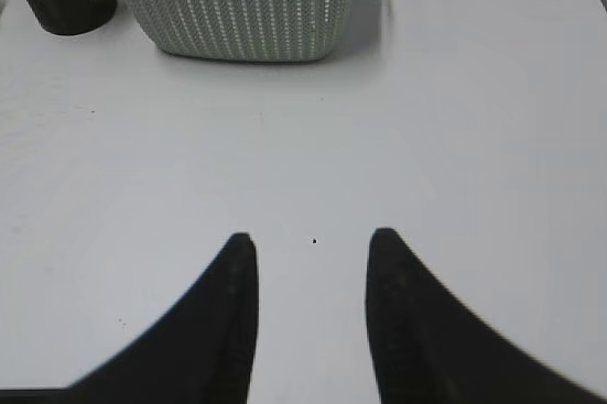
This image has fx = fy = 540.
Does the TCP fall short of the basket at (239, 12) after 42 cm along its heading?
No
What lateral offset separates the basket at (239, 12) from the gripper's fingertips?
Left by 2.0 in
